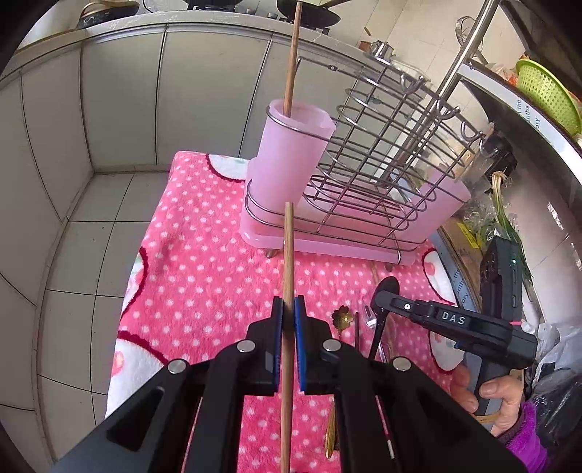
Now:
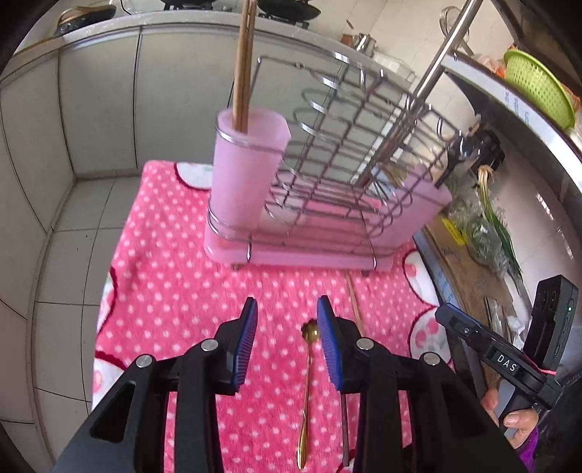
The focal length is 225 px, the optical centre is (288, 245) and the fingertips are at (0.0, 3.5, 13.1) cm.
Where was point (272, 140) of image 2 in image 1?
[319, 130]
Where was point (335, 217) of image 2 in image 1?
[366, 209]
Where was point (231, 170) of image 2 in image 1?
[278, 155]
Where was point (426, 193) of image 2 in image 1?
[449, 189]
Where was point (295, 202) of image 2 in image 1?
[331, 191]
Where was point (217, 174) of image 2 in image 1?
[261, 159]
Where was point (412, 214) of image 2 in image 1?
[435, 210]
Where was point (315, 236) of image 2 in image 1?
[346, 227]
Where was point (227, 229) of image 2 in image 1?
[267, 213]
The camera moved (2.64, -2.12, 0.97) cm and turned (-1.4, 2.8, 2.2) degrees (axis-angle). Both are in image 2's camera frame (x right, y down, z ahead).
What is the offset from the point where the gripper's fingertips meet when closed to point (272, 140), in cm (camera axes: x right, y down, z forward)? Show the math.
Match in image 1: (319, 130)
Lens distortion: too large to triangulate
Estimated depth ≈ 15.4 cm
Right of the camera ≈ -1.2 cm
Down from the camera ≈ -7.7 cm
Offset = (right, down, depth) - fingertips = (-1.2, -7.7, 15.4) - (0.0, 3.5, 13.1) = (-1.2, -11.2, 2.3) cm
Between the fingers? no
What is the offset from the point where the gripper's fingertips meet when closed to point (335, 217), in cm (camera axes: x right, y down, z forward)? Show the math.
Match in image 1: (366, 209)
Lens distortion: too large to triangulate
Estimated depth ≈ 31.1 cm
Right of the camera ≈ 6.6 cm
Down from the camera ≈ -4.0 cm
Offset = (right, down, depth) - fingertips = (6.6, -4.0, 31.1) - (0.0, 3.5, 13.1) = (6.6, -7.5, 18.0) cm
Between the fingers? no
